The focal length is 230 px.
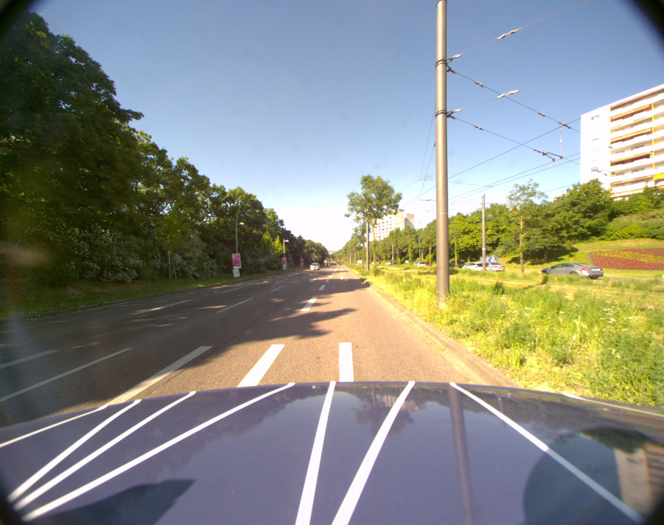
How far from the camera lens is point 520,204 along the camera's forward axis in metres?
18.9

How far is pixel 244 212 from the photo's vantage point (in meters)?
28.3

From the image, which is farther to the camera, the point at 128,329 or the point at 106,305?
the point at 106,305

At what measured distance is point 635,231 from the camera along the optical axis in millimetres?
32613

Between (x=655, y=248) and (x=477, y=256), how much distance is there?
24.1 m

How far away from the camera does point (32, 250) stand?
11789mm

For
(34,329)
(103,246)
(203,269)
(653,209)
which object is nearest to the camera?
(34,329)

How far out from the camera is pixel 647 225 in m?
31.7

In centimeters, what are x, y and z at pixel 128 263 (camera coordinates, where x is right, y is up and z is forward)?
(-1360, 14, 1552)

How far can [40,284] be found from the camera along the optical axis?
445 inches

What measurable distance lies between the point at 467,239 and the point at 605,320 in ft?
154

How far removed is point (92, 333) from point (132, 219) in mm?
15437

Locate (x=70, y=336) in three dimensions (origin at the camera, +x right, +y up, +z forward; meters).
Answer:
(-6.84, -1.86, 6.07)

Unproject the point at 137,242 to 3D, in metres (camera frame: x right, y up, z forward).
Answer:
(-14.70, 1.67, 17.50)

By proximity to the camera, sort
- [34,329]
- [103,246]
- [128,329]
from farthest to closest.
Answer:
[103,246] > [34,329] > [128,329]

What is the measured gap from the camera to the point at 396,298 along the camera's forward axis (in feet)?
28.7

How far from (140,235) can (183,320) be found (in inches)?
641

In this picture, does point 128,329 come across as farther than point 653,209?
No

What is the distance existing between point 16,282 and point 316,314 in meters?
14.4

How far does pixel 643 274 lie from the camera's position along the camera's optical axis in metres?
22.9

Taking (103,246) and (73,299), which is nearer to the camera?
(73,299)

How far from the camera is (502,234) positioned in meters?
46.8

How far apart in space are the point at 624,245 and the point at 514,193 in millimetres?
27128
